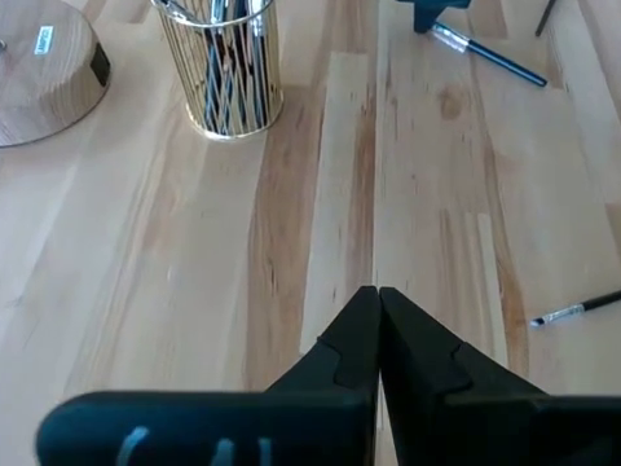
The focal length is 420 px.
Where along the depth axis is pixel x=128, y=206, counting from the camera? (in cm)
around 31.1 centimeters

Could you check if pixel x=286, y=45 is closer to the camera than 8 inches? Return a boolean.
false

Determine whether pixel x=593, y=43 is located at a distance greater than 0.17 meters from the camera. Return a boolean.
true

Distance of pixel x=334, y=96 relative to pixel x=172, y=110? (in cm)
around 13.6 centimeters

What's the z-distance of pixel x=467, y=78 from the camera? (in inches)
around 14.9 inches

